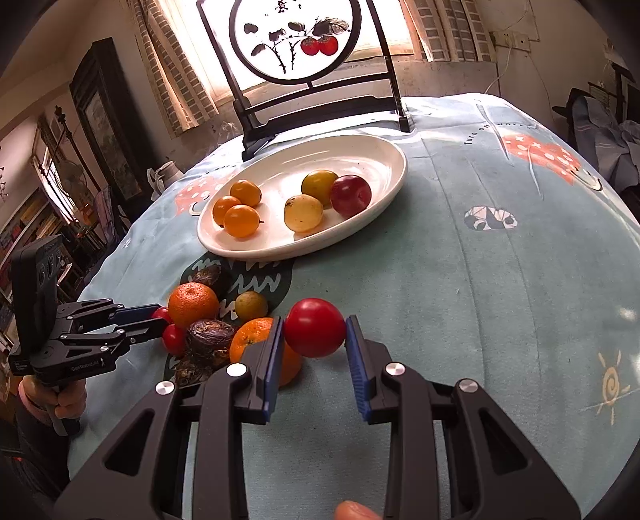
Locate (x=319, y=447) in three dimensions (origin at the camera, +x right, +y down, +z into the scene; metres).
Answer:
(0.001, 0.104, 0.109)

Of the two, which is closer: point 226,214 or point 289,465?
point 289,465

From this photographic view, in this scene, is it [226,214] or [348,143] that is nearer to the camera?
[226,214]

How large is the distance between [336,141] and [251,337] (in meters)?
0.311

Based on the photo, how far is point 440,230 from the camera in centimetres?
18.4

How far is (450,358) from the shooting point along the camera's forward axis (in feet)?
0.380

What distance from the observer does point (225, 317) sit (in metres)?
0.204

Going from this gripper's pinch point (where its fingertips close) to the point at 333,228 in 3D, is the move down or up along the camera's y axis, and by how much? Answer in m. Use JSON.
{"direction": "up", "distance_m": 0.061}

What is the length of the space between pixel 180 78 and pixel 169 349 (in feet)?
4.395

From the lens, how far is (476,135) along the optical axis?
0.919 ft

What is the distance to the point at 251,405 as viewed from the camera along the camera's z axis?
2.49 inches

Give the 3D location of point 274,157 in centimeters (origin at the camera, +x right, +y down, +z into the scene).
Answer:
(-6.8, -16.5, 36.6)

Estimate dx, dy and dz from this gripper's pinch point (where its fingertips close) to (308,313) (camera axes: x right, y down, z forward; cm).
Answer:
(-0.5, -1.3, -2.0)

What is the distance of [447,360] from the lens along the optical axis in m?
0.116

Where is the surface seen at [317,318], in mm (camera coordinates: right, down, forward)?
(0, 26, 108)

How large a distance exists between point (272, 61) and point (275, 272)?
48.7 cm

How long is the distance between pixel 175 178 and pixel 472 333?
3.933ft

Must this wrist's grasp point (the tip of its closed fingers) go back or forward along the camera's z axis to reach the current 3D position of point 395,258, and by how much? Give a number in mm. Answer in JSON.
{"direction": "forward", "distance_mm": 52}

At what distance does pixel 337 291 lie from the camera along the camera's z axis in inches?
7.01

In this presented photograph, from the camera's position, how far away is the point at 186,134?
47.69 inches

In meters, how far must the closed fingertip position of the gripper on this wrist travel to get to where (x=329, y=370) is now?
0.034

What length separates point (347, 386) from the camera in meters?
0.131

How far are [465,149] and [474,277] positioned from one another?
0.216 meters

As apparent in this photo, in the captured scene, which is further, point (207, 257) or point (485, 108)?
point (485, 108)

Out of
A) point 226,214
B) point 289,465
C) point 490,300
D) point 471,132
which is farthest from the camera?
point 471,132

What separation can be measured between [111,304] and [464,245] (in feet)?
1.113

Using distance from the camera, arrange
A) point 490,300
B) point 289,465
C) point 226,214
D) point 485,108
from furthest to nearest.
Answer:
point 485,108, point 226,214, point 490,300, point 289,465
